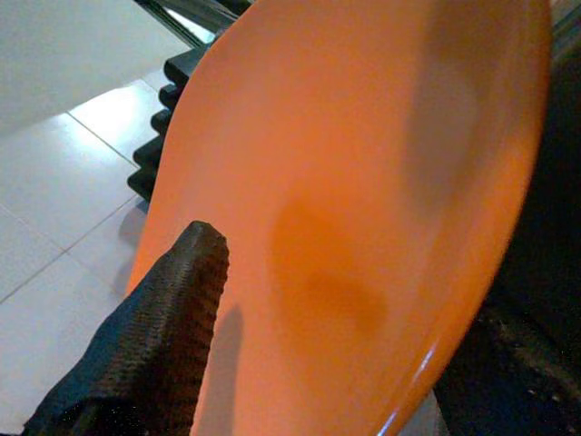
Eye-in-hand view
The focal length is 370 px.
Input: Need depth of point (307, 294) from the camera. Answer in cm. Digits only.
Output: 11.6
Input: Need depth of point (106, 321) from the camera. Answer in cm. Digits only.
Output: 6.7
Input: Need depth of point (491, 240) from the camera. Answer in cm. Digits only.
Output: 5.9
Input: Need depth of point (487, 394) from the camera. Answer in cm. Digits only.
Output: 6.5
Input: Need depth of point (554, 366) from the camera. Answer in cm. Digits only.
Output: 5.8
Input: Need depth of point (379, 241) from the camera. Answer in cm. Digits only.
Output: 9.4
